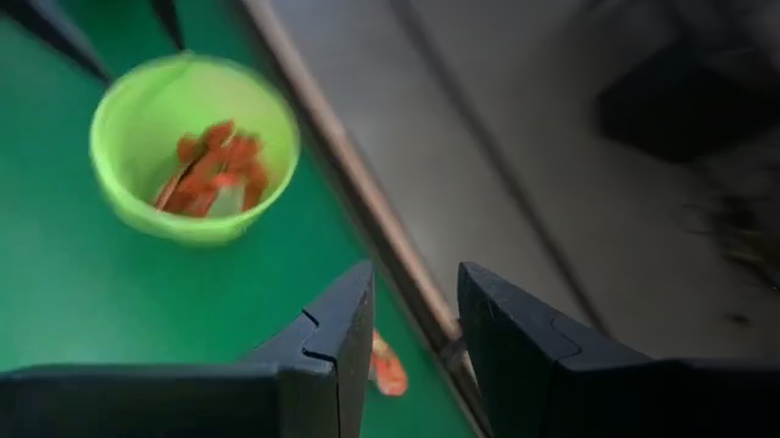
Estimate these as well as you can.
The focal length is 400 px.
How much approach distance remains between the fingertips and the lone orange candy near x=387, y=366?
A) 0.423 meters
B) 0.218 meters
B) 0.218 meters
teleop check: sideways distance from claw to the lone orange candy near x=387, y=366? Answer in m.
Left by 0.009 meters
